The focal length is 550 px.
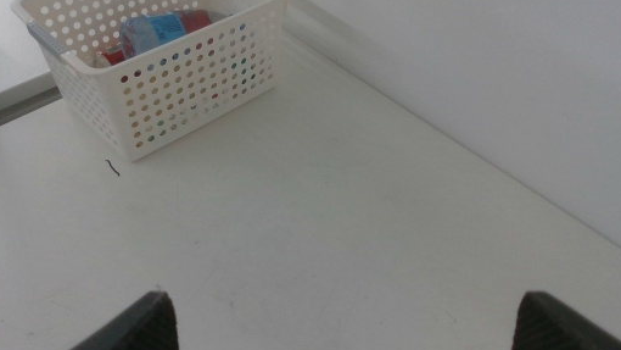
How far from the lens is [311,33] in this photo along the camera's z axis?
0.82 m

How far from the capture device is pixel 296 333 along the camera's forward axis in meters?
0.51

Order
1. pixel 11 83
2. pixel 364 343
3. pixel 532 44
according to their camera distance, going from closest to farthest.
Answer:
pixel 364 343 < pixel 532 44 < pixel 11 83

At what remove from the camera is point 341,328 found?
1.699 feet

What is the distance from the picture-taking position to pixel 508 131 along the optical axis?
0.64 m

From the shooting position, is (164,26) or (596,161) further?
(164,26)

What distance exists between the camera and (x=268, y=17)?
2.159 ft

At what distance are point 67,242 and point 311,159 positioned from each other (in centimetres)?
28.6

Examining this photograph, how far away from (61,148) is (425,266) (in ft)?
1.45

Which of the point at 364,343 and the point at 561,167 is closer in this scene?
the point at 364,343

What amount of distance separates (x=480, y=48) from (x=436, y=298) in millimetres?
278

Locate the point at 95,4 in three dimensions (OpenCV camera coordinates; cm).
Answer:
(-26.2, -20.8, 67.9)

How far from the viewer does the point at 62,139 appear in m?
0.66

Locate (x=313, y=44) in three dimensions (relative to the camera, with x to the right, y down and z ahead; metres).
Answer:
(0.005, -0.194, 0.827)

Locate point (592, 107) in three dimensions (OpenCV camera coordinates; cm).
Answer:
(28.0, -6.6, 55.3)

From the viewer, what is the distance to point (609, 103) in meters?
0.54

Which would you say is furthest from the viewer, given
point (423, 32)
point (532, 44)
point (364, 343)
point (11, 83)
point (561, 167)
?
point (11, 83)

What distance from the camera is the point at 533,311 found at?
0.349ft

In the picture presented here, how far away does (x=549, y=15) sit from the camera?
1.760 feet

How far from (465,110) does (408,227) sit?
17.2 cm

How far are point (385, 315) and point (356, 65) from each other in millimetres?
383

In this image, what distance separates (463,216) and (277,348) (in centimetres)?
26.3

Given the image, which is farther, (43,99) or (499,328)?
(43,99)
